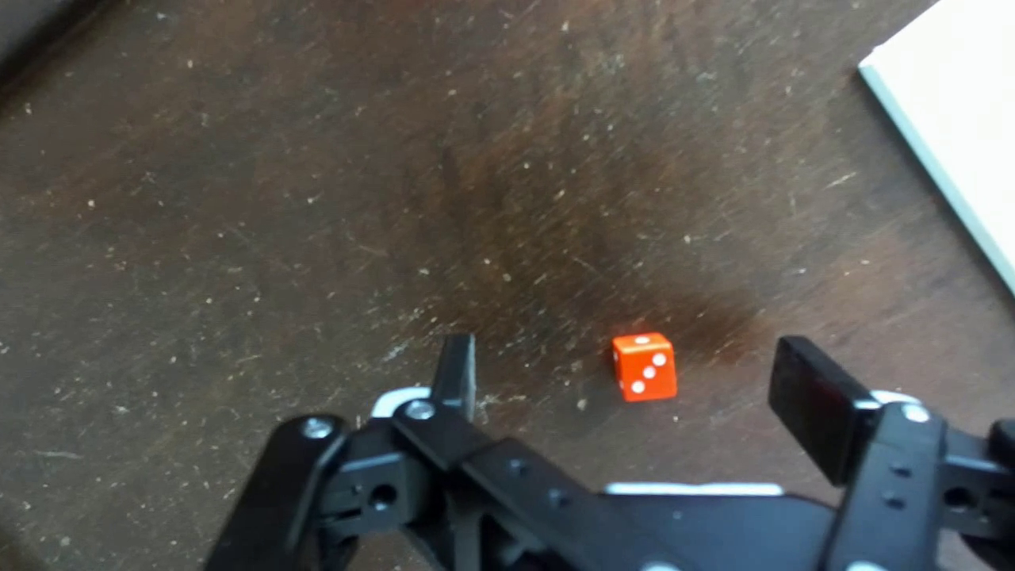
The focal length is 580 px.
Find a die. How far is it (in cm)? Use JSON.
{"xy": [642, 369], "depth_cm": 16.6}
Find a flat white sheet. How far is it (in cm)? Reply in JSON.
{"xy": [952, 128], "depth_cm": 16.7}
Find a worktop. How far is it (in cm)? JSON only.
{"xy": [255, 191], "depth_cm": 17.3}
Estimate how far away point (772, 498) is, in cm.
9.5
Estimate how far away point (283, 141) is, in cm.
17.1
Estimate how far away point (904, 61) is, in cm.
16.5
